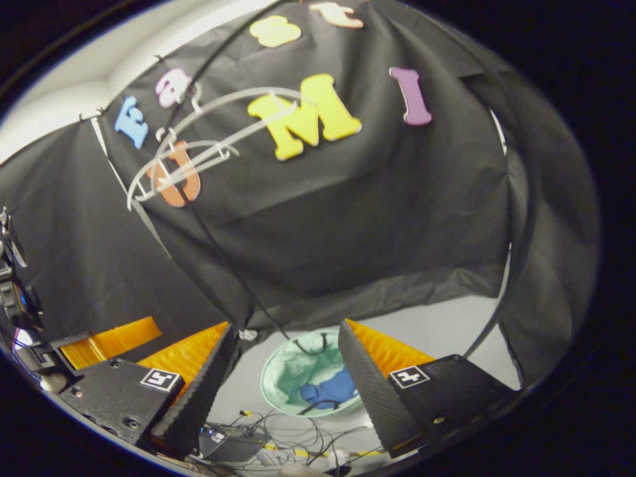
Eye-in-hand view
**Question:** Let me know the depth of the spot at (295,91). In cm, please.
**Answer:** ~59.1 cm.

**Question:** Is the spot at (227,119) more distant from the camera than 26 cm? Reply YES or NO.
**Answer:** YES.

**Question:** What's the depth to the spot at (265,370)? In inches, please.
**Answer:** ~19.3 in.

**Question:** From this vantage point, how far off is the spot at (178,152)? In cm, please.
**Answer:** ~68.6 cm.

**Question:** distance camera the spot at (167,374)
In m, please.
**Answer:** ~0.057 m.

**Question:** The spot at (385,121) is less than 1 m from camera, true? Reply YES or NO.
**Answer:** YES.

